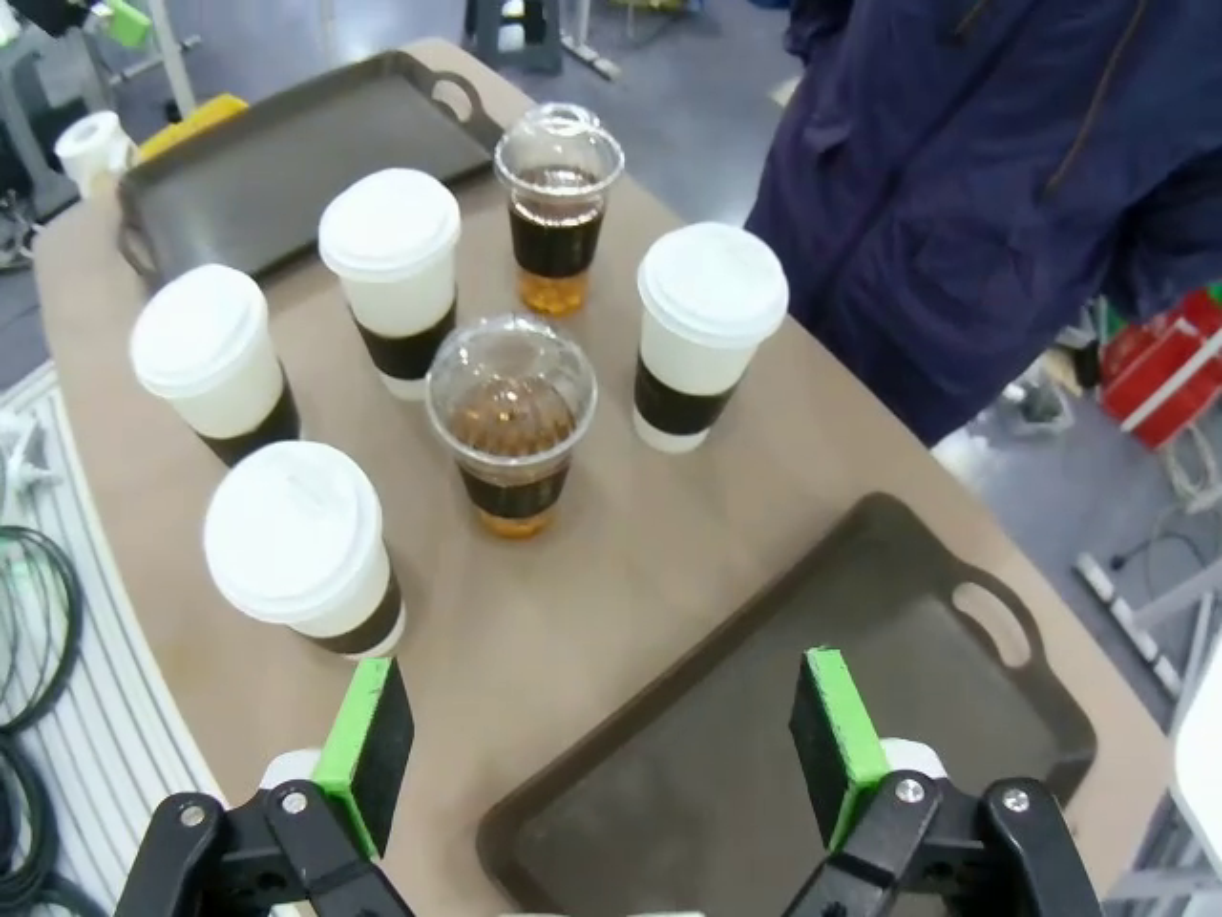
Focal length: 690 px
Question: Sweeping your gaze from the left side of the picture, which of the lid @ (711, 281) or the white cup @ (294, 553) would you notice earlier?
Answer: the white cup

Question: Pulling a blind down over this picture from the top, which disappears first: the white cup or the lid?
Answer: the lid

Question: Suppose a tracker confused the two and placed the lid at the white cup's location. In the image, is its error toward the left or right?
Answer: left

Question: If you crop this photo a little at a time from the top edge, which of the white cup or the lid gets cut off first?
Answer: the lid

